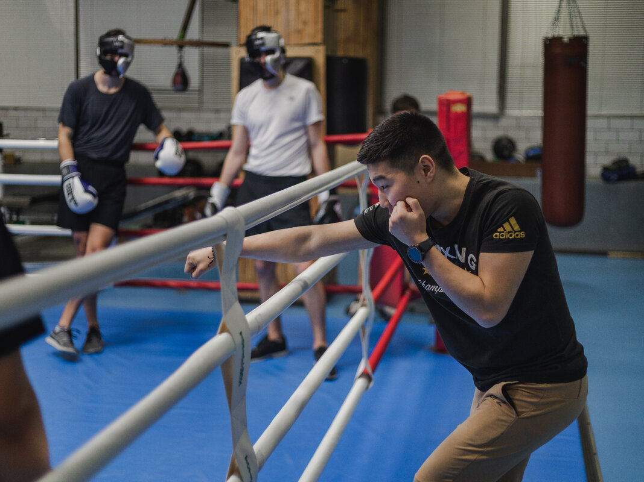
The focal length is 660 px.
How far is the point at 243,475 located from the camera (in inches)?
48.0

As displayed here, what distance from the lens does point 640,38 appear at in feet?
27.2

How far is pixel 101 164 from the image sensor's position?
3.82m

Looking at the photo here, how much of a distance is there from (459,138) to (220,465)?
81.7 inches

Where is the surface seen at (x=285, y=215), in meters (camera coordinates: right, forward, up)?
(-0.20, 3.60, 0.14)

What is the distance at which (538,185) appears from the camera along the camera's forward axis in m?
7.34

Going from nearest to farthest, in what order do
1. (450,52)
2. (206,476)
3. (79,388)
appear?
(206,476), (79,388), (450,52)

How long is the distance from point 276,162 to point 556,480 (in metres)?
2.15

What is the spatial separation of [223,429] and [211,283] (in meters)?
1.38

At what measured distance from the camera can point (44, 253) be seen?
648 cm

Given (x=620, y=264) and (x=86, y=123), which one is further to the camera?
(x=620, y=264)

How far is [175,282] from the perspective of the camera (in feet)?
13.1

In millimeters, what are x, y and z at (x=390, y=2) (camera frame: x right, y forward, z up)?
(930, 9022, 3255)

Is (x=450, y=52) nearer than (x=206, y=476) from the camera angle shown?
No

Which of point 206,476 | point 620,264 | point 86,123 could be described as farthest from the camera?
point 620,264

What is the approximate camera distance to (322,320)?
11.7 ft

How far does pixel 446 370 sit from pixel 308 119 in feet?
5.09

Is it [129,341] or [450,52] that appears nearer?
[129,341]

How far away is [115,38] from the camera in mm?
3720

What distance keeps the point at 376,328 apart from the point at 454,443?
282cm

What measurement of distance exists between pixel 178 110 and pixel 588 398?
25.0 feet

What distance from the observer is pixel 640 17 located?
8276mm

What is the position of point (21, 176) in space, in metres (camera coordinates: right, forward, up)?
(-1.72, 3.80, 0.37)
